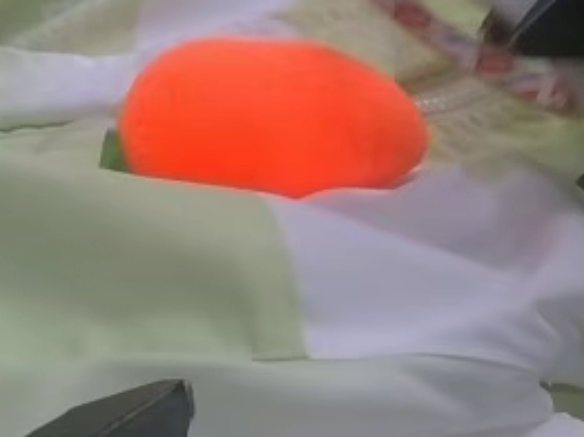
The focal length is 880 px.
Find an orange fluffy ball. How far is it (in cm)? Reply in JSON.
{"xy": [264, 117], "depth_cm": 25.6}
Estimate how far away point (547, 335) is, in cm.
19.4
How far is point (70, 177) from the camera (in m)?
0.209
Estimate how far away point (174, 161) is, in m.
0.252
